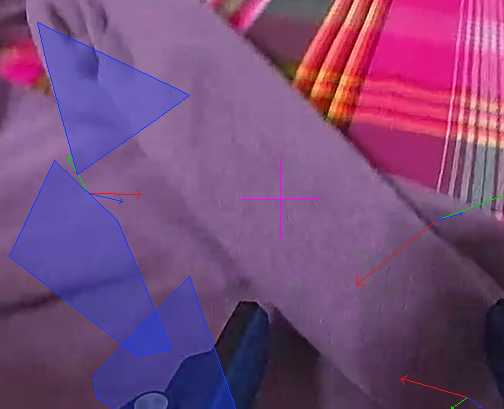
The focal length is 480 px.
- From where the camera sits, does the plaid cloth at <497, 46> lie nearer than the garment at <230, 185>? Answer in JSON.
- {"answer": false}
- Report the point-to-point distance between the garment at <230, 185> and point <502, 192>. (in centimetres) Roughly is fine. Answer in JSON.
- {"answer_cm": 10}
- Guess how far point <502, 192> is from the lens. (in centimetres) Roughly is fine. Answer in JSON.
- {"answer_cm": 16}
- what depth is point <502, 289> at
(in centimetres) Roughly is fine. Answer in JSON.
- {"answer_cm": 13}
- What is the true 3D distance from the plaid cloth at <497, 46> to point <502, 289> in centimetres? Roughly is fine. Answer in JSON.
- {"answer_cm": 15}
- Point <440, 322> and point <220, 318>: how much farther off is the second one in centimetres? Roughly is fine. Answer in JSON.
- {"answer_cm": 3}
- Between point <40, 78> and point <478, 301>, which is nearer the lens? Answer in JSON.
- {"answer": "point <478, 301>"}
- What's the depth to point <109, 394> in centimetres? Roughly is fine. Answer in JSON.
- {"answer_cm": 14}
